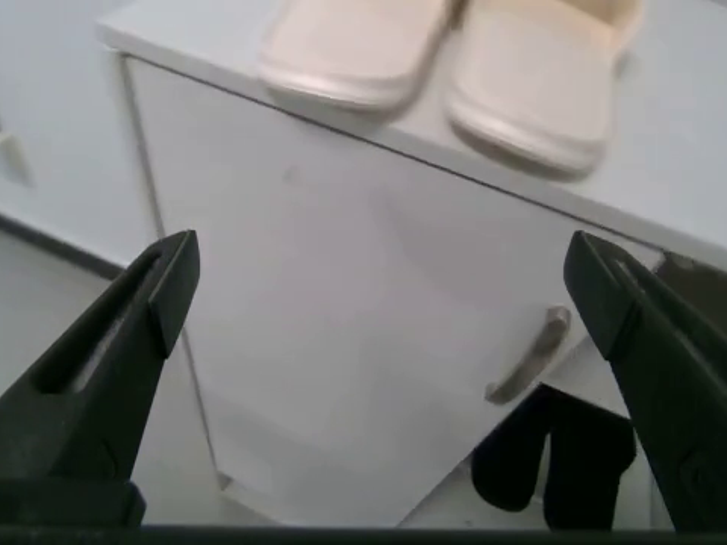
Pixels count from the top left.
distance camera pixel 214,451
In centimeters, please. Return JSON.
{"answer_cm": 65}
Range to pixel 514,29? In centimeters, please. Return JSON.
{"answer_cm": 24}
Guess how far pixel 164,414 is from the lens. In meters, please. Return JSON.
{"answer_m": 0.81}
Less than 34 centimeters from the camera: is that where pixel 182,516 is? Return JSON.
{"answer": false}
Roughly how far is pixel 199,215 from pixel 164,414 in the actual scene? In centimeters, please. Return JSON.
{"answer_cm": 61}
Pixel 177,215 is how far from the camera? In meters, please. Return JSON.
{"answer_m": 0.32}
